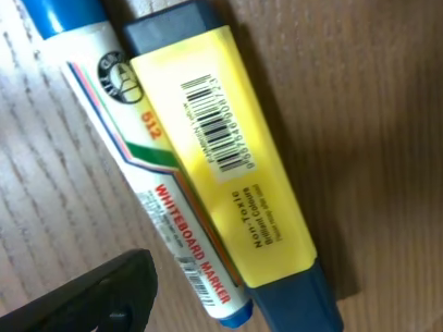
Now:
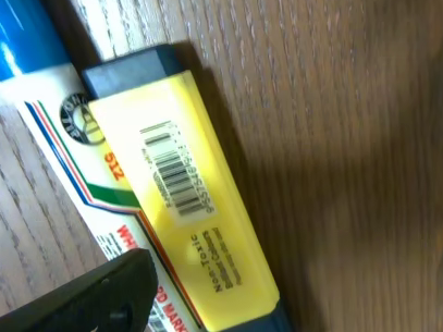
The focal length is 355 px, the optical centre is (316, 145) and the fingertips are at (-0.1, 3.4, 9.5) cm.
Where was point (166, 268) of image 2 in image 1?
[203, 228]
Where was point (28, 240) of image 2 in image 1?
[75, 199]
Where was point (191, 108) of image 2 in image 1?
[229, 63]
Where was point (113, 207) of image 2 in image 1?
[151, 166]
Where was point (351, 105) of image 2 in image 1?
[387, 61]
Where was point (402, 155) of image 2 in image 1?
[438, 113]
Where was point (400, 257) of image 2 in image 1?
[433, 217]
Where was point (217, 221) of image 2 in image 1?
[257, 178]
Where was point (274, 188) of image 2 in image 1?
[310, 147]
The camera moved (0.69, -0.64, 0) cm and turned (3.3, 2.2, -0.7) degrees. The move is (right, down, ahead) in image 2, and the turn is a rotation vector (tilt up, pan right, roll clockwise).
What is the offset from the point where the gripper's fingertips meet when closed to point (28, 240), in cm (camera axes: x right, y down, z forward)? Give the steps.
In image 1: (75, 199)
Lens distortion: small
Corrected for the turn = (75, 199) rotated by (-3.3, -2.2, 0.7) degrees = (51, 219)
Shift in x = 51 - 28 = 23 px
Pixels from centre = 51 - 316 = -265 px
Depth = (focal length * move right - pixels from centre * move ahead) / shift = (355 * 0.69 - (-265) * 0) / 23 = (244.95 - 0) / 23 = 244.95 / 23 = 10.7 cm
Right of the camera = (x - centre x) * depth / focal length = (28 - 316) * 10.7 / 355 = -8.7 cm
Down from the camera = (y - centre y) * depth / focal length = (240 - 145) * 10.7 / 355 = 2.9 cm
From the fingertips = (right, down, depth) - fingertips = (-8.7, 2.9, 10.7) - (-0.1, 3.4, 9.5) = (-8.6, -0.5, 1.2) cm
Between the fingers? no
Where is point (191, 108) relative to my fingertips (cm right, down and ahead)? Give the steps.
In image 1: (229, 63)
Lens distortion: small
Corrected for the turn = (229, 63) rotated by (-3.3, -2.2, 0.7) degrees = (216, 82)
Shift in y = 82 - 108 = -26 px
Pixels from centre = 82 - 145 = -63 px
Depth = (focal length * move down - pixels from centre * move ahead) / shift = (355 * (-0.64) - (-63) * 0) / (-26) = (-227.2 - 0) / (-26) = -227.2 / (-26) = 8.7 cm
Right of the camera = (x - centre x) * depth / focal length = (191 - 316) * 8.7 / 355 = -3.1 cm
Down from the camera = (y - centre y) * depth / focal length = (108 - 145) * 8.7 / 355 = -0.9 cm
From the fingertips = (right, down, depth) - fingertips = (-3.1, -0.9, 8.7) - (-0.1, 3.4, 9.5) = (-3.0, -4.3, -0.8) cm
Between the fingers? no
